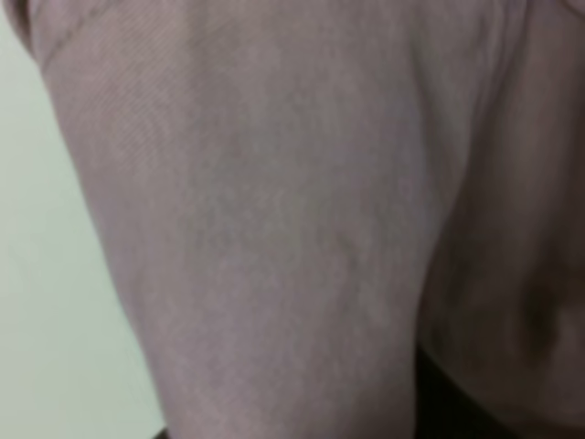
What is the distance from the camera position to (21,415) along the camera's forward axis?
9.04 inches

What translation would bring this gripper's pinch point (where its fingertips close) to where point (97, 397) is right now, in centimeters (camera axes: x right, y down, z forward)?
(-8.3, 4.0, 10.0)

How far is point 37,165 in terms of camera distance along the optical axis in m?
0.192

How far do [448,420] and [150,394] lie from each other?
0.165 metres

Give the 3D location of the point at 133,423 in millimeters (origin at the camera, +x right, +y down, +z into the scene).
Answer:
(-66, 81, 227)

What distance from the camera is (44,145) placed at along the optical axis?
0.189m

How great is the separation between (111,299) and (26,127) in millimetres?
67

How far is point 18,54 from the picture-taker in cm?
18.0

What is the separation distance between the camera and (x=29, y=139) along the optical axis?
189mm

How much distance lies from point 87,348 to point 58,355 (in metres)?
0.012

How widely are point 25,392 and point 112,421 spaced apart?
0.037m

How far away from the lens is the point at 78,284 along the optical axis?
207 mm

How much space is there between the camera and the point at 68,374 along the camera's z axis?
0.221 m

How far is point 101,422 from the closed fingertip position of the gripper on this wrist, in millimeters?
142

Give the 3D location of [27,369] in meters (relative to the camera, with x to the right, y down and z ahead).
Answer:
(-0.107, 0.058, 0.222)

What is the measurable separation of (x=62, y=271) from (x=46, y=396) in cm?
5.8

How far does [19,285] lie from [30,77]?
0.078 m

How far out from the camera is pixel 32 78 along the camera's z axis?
0.596 ft

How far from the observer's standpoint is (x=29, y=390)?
0.739 ft

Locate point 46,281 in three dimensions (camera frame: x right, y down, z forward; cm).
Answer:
(-9.3, 2.2, 20.8)
